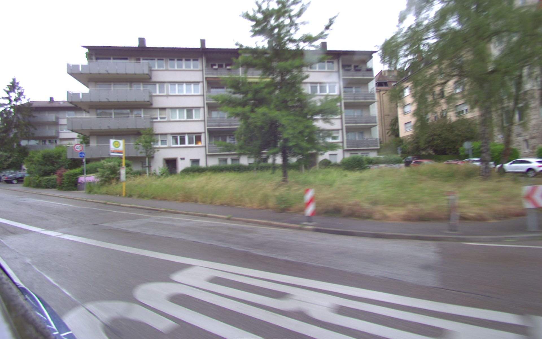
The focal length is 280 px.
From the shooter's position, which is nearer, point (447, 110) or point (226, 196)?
point (226, 196)

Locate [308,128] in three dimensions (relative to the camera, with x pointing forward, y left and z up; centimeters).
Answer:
(1298, -194, 182)

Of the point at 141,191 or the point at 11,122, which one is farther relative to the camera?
the point at 11,122

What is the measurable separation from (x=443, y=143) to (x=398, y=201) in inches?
1399

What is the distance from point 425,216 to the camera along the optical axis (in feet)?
25.3

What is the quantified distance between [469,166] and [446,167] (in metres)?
1.33

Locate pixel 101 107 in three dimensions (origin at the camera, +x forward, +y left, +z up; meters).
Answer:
(30.74, 18.09, 6.49)

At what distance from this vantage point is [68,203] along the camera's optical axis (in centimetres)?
1079

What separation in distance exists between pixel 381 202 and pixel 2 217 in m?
10.4

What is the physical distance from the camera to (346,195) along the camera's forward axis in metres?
9.09

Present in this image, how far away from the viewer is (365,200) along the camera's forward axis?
861 cm

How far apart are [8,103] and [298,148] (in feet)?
210

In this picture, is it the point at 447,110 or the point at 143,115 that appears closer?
the point at 447,110

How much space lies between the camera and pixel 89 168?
79.5ft

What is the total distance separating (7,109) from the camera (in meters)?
50.4

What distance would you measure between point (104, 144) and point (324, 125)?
2389cm

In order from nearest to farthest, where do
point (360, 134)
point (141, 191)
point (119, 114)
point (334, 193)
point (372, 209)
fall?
point (372, 209) → point (334, 193) → point (141, 191) → point (119, 114) → point (360, 134)

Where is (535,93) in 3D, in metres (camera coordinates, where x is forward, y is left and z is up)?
(16.26, -15.49, 4.20)

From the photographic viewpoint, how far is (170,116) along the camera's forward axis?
3124cm

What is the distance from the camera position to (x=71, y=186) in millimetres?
21123

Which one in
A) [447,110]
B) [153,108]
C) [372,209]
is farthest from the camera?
[153,108]

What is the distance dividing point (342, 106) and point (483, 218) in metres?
8.08

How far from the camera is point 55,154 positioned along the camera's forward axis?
29032 millimetres
